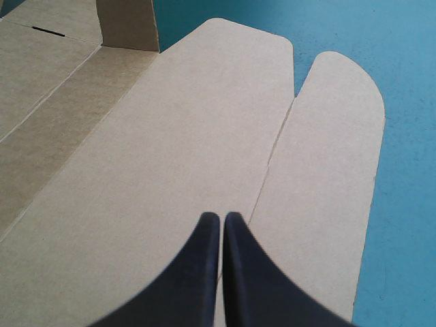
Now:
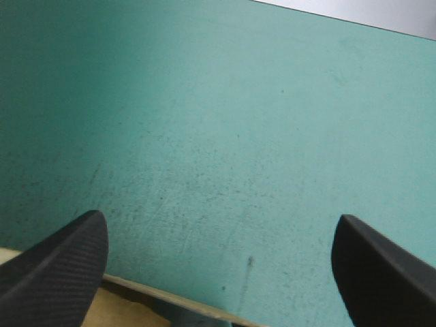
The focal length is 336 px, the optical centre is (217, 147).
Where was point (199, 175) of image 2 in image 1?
[301, 52]
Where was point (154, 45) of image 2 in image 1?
out of view
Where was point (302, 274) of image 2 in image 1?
[404, 119]
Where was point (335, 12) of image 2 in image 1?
out of view
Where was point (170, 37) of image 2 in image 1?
out of view
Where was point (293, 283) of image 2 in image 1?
[394, 124]
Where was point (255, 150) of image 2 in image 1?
[352, 42]
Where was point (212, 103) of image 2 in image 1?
[312, 15]
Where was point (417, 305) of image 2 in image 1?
on the gripper
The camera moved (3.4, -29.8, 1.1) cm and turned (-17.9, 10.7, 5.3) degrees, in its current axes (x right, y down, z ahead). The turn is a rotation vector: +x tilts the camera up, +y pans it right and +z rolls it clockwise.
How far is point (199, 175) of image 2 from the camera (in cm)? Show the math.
Same point in image 1: (301, 52)
Lens distortion: small
With the camera's turn undone = (301, 52) rotated by (17.9, -10.7, -5.3) degrees = (229, -78)
Shift in y = -78 - 175 = -253 px
Pixels from centre = -78 - 147 = -225 px
Depth = (focal length · move down - pixels from centre · move ahead) / shift = (336 · (-29.8) - (-225) · 1.1) / (-253) = (-10012.8 - (-247.5)) / (-253) = -9765.3 / (-253) = 38.6 cm
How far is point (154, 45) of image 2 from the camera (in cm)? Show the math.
Same point in image 1: out of view, so can't triangulate
Depth ≈ 44.4 cm
